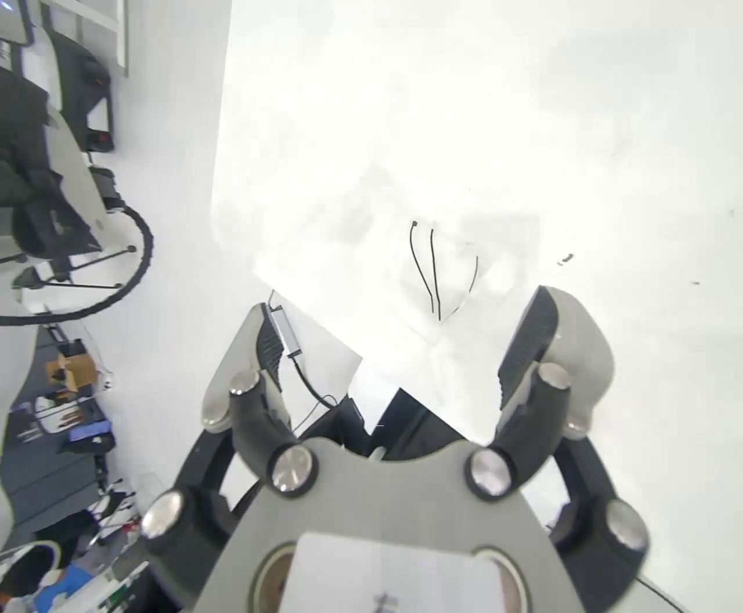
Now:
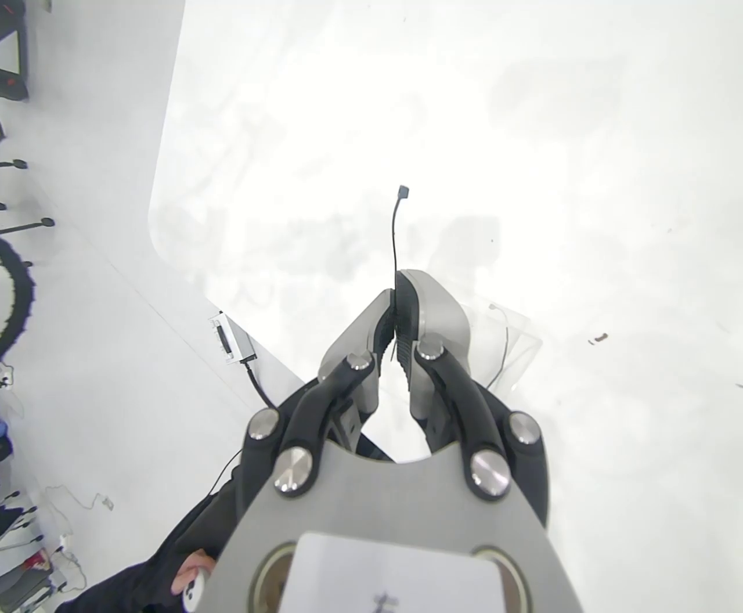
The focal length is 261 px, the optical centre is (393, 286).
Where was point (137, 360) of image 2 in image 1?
[206, 359]
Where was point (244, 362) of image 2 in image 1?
[291, 357]
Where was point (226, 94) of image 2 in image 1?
[264, 111]
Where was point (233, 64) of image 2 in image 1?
[268, 87]
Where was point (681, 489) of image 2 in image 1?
[657, 390]
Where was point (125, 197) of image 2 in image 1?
[191, 219]
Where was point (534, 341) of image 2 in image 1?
[514, 271]
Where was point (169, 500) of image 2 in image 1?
[236, 485]
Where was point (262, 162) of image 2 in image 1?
[293, 159]
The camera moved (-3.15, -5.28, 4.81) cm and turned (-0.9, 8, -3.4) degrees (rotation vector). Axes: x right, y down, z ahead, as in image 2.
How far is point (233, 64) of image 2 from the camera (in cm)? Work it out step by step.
In image 1: (268, 87)
Lens distortion: small
Corrected for the turn = (268, 87) rotated by (0.9, -8, 3.4) degrees = (231, 55)
Disparity in y = 55 - 64 = -9 px, too small to triangulate
Depth ≈ 25.0 cm
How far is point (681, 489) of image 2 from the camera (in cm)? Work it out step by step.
In image 1: (657, 390)
Lens distortion: small
Corrected for the turn = (657, 390) rotated by (0.9, -8, 3.4) degrees = (585, 386)
Disparity in y = 386 - 489 = -103 px
Pixels from centre = 386 - 286 = 100 px
Depth = (focal length * move down - pixels from centre * move ahead) / disparity = (261 * (-5.28) - 100 * 4.81) / (-103) = (-1378.08 - 481) / (-103) = -1859.08 / (-103) = 18.0 cm
